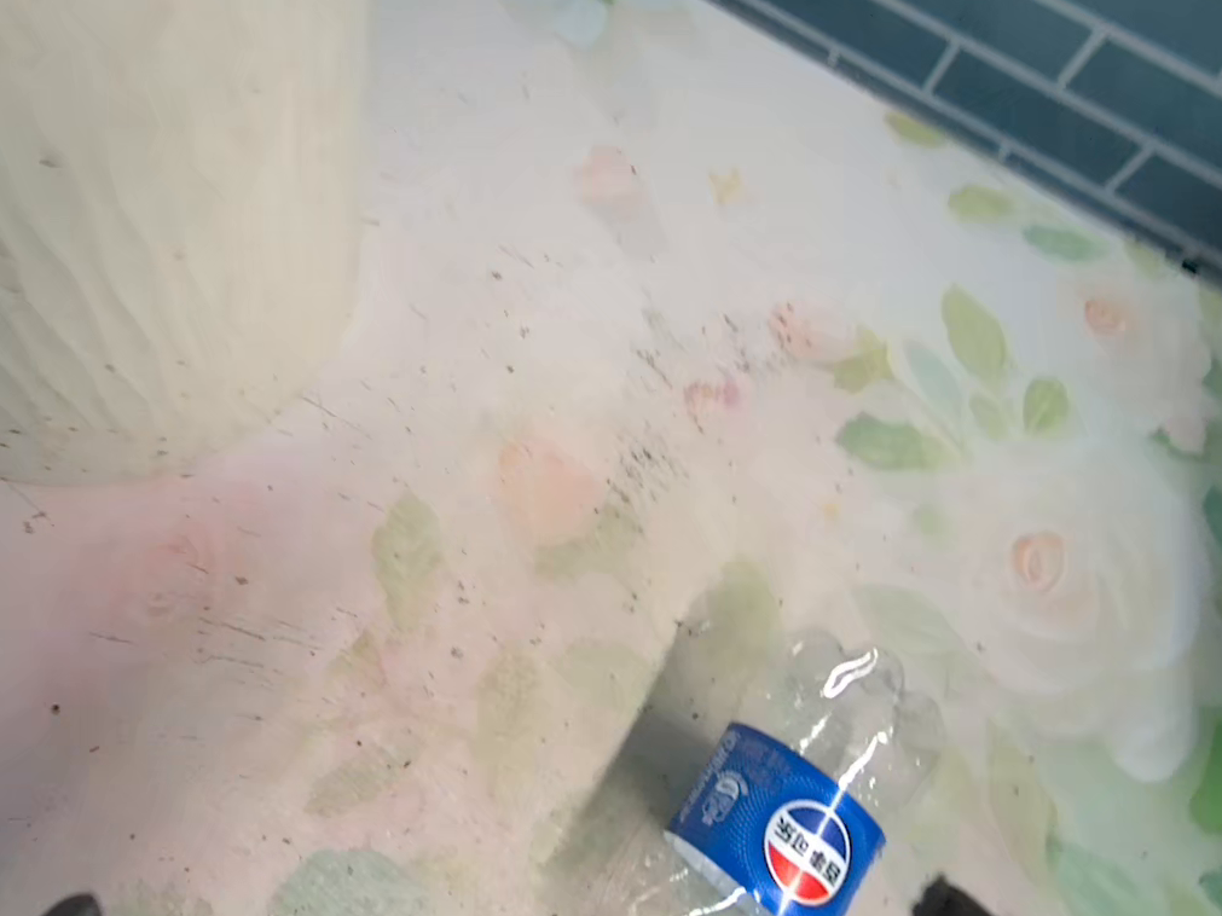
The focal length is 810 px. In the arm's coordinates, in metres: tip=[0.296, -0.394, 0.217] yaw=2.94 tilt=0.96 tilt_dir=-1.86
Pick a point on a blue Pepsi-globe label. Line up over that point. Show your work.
Blue Pepsi-globe label: at (789, 838)
Spot straight below the gripper: (434, 899)
Error right in the image ≈ 0.103 m
Error up in the image ≈ 0.015 m
Image right, in the arm's axes = (cos(yaw), sin(yaw)) = (cos(2.94), sin(2.94)) = (-0.980, 0.200)
Image up, in the arm's axes = (-sin(yaw), cos(yaw)) = (-0.200, -0.980)
Move = error right · image right + error up · image up = 0.103 · (-0.980, 0.200) + 0.015 · (-0.200, -0.980) = (-0.104, 0.006) m
New position = tip + move = (0.296, -0.394) + (-0.104, 0.006) = (0.192, -0.388) m
Length of the move = √((-0.104)² + 0.006²) = 0.104 m
Lined up already (within 0.02 m)? 0.104 ≥ 0.02, so no
